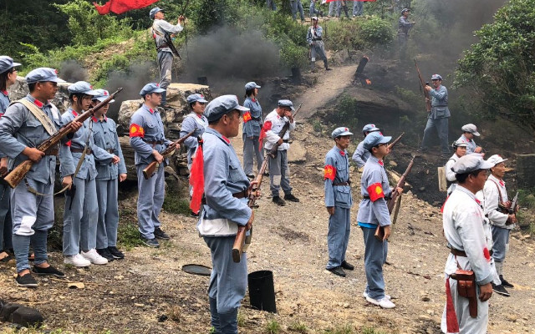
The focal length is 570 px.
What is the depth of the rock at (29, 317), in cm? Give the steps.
Edge pixels: (12, 313), (43, 321)
Physical size: about 26.8 cm
Size in pixels = sqrt((43 - 12)^2 + (321 - 313)^2) = 32 px
Distance from the camera = focal length * physical size / size in pixels = 570 * 26.8 / 32 = 477.4 cm
